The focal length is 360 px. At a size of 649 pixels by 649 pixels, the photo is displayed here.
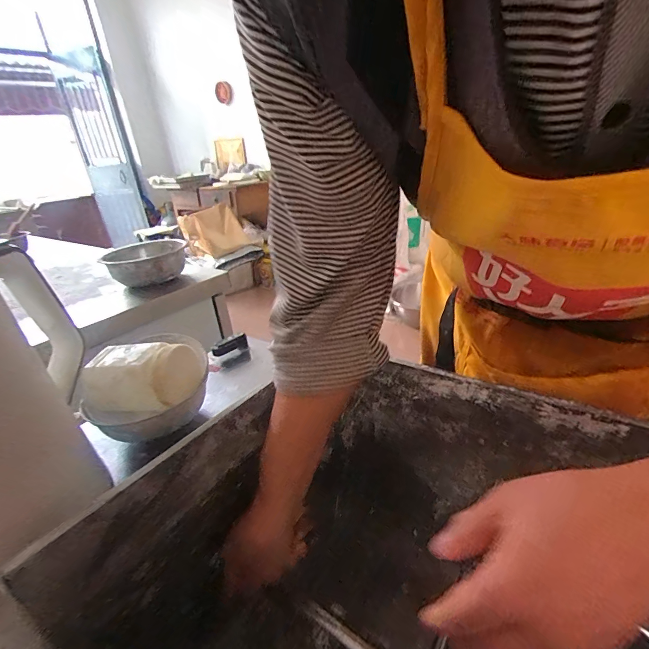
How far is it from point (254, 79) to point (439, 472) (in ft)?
1.511

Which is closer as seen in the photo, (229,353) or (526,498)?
(526,498)

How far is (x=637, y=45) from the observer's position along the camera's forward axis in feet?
0.479

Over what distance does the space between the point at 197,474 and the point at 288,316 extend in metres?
0.181

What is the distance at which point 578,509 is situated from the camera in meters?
0.188

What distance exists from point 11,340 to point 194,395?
0.175 meters

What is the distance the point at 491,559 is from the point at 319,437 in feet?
0.661

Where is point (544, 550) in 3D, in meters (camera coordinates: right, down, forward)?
(0.112, 0.115, 0.184)

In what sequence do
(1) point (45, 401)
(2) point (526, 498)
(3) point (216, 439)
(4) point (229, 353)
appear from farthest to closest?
(4) point (229, 353), (1) point (45, 401), (3) point (216, 439), (2) point (526, 498)

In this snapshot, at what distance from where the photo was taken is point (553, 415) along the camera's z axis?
1.153ft

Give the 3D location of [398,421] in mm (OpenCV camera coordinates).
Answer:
(97, 127, 472)

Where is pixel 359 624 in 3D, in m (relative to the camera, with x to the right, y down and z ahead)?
(0.055, 0.475, 0.574)

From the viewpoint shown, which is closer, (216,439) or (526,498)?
(526,498)

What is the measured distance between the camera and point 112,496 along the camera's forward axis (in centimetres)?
29.5

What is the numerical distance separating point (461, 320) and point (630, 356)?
0.150 m

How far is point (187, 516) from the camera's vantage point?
358 millimetres

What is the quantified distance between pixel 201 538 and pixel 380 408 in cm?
25.3

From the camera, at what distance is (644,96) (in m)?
0.160

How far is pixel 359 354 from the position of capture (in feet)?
1.170

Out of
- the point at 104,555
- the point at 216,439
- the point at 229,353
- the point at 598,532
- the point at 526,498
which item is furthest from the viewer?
the point at 229,353

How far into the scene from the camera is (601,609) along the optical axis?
0.168 metres

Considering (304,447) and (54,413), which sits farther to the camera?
(54,413)

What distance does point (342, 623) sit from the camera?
396 mm
